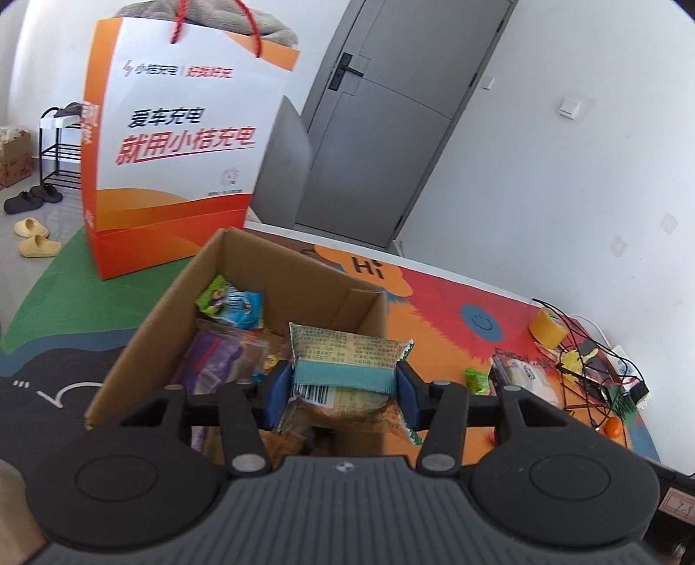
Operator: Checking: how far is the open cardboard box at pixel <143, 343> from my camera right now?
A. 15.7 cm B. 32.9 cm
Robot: A.
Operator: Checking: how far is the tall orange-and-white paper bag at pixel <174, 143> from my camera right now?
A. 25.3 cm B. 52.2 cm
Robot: A.
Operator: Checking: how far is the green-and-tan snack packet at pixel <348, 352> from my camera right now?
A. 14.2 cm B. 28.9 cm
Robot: A.
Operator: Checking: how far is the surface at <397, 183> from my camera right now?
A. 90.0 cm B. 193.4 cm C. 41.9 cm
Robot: B.
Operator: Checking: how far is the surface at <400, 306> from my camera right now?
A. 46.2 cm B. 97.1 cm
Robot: A.
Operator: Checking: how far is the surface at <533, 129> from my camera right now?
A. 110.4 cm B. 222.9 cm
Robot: A.
